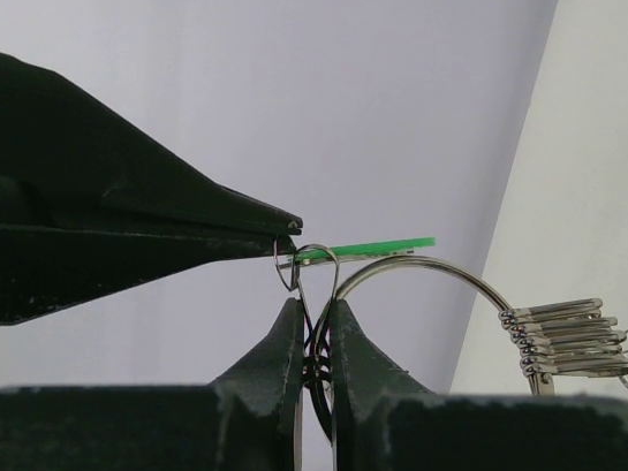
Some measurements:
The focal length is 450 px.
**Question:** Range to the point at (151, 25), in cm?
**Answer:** Its depth is about 66.9 centimeters.

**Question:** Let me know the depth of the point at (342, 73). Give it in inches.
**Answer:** Close to 26.2 inches.

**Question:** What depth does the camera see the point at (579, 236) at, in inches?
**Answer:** Depth: 17.8 inches.

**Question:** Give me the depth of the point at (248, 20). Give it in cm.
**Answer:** It's about 65.6 centimeters away.

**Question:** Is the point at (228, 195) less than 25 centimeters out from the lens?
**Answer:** Yes.

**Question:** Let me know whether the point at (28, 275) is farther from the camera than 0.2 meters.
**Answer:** No.

